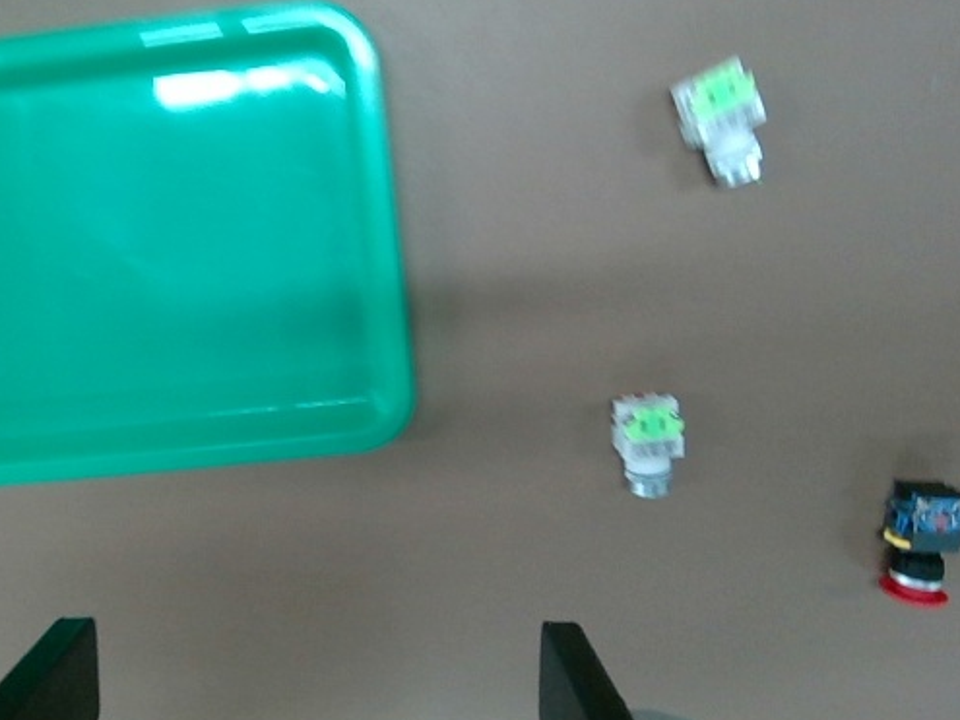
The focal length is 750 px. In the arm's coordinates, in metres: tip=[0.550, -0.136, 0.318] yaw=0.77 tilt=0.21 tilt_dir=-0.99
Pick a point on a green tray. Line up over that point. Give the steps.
Green tray: at (119, 243)
Spot straight below the gripper: (370, 309)
Offset right in the picture ~ -0.160 m
Offset up in the picture ~ 0.041 m
Picture right, in the arm's axes = (cos(yaw), sin(yaw)) = (cos(0.77), sin(0.77)) = (0.718, 0.696)
Picture up, in the arm's axes = (-sin(yaw), cos(yaw)) = (-0.696, 0.718)
Move = offset right * picture right + offset up * picture up = -0.160 * (0.718, 0.696) + 0.041 * (-0.696, 0.718) = (-0.143, -0.082) m
New position = tip + move = (0.550, -0.136) + (-0.143, -0.082) = (0.407, -0.218) m
Length of the move = sqrt((-0.143)**2 + (-0.082)**2) = 0.165 m
Lined up before the move (within 0.02 m)? 0.165 >= 0.02, so no
